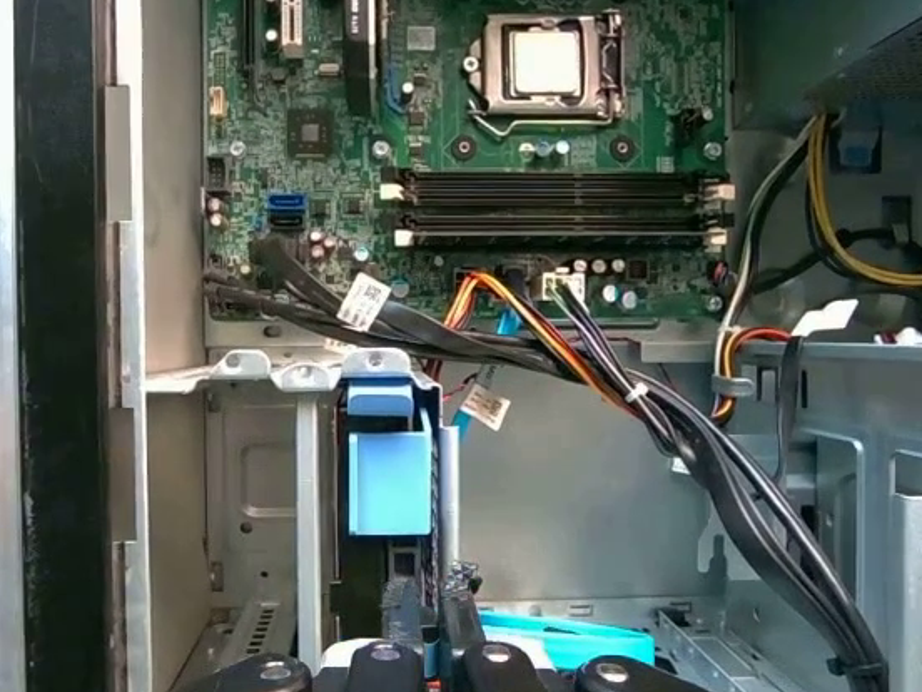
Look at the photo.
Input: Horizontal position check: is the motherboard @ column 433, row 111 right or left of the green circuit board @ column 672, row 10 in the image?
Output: Left
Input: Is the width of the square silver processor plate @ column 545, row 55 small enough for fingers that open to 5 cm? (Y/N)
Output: Y
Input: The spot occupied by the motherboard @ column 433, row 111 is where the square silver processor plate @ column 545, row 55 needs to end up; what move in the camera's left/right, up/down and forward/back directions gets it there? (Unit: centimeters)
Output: 5.1 cm to the left, then 2.4 cm down, then 0.4 cm forward
